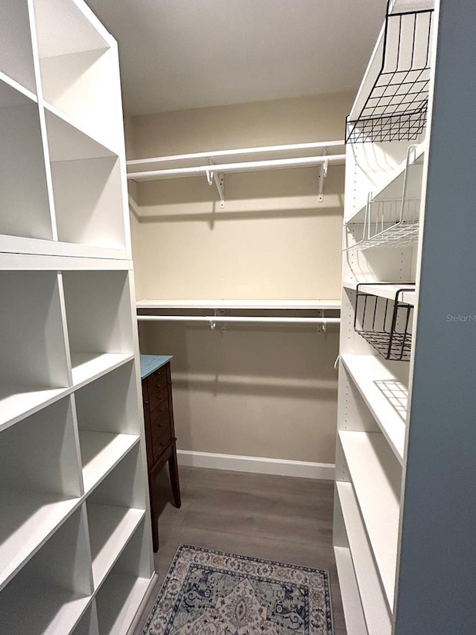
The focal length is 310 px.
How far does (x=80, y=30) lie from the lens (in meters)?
1.04

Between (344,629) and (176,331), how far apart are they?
5.88 feet

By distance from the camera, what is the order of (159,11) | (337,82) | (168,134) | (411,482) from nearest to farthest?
(411,482) → (159,11) → (337,82) → (168,134)

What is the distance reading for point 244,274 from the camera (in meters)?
2.10

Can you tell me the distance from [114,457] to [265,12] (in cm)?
191

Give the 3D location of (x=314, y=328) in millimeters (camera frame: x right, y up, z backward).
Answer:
(517, -74, -2058)

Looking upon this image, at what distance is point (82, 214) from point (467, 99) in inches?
51.1

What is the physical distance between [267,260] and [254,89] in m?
0.99

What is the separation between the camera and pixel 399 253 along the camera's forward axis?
143cm

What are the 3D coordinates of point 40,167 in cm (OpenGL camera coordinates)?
(-54, 41, -84)

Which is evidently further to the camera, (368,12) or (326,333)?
(326,333)

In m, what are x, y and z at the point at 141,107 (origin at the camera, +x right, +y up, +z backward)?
(-0.61, 1.35, -1.97)

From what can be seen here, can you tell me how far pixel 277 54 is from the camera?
151 centimetres

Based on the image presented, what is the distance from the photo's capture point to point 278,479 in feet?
7.28

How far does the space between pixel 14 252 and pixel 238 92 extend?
5.51 ft

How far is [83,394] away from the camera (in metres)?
1.38

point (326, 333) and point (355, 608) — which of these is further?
point (326, 333)

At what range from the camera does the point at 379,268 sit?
146cm

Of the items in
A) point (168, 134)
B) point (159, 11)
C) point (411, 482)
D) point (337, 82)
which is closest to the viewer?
point (411, 482)

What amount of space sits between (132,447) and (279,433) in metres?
1.20

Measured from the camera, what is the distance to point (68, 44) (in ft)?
3.67

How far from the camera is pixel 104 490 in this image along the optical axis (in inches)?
56.0

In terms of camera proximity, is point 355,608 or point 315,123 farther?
point 315,123
